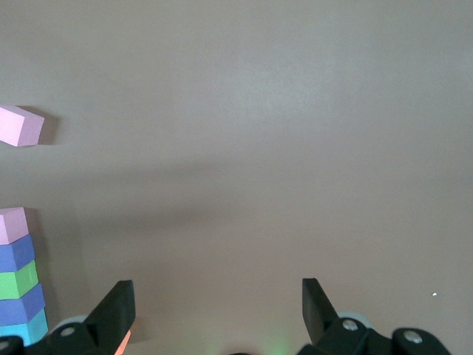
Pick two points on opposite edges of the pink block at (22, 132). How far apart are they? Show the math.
Real span ≈ 7.1 cm
Edges: (22, 109), (22, 146)
Span in pixels = 146 − 109 = 37 px
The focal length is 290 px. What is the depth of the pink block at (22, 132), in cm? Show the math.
Depth = focal length × real span / span in pixels = 290 × 7.1 / 37 = 55.6 cm
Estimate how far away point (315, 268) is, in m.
0.673
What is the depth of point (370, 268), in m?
0.679
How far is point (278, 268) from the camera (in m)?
0.669
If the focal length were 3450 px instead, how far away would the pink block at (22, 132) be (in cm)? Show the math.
Depth = focal length × real span / span in pixels = 3450 × 7.1 / 37 = 662.0 cm
